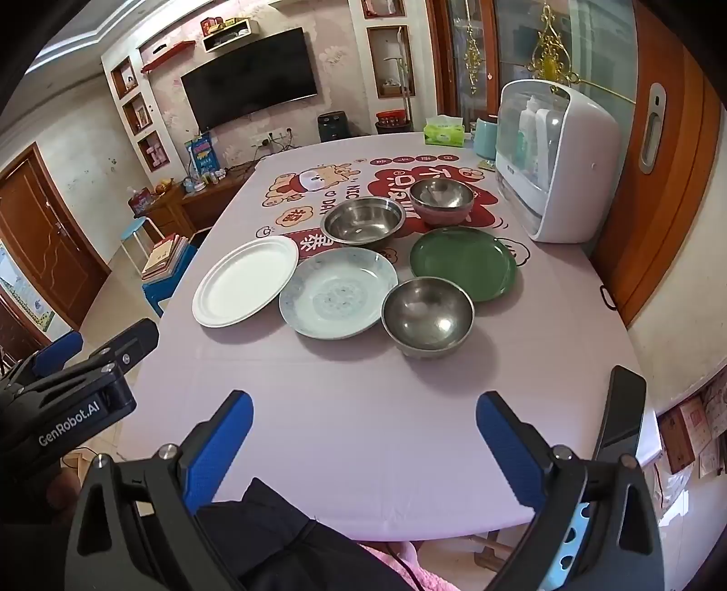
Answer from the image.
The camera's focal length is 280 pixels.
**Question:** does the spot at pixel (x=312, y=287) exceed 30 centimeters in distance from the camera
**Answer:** yes

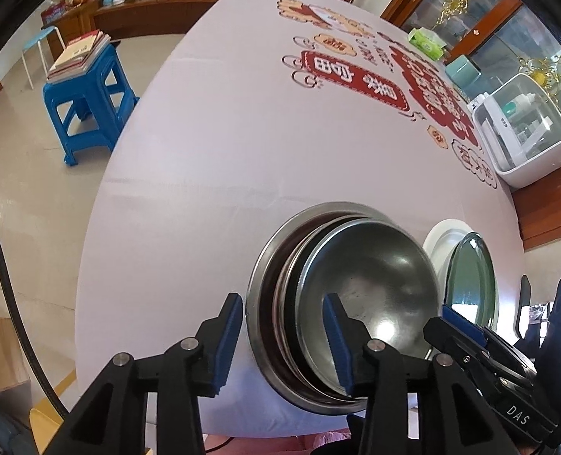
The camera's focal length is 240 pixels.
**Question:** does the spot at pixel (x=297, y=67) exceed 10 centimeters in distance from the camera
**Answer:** yes

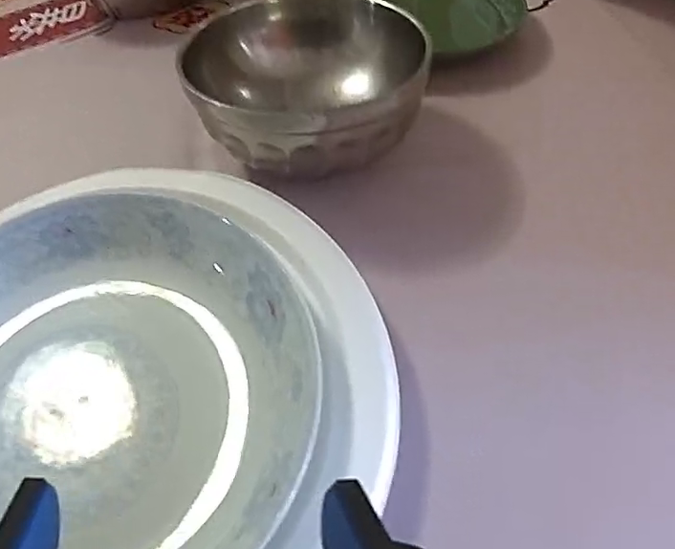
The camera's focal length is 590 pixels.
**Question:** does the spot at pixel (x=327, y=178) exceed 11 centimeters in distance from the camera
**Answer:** yes

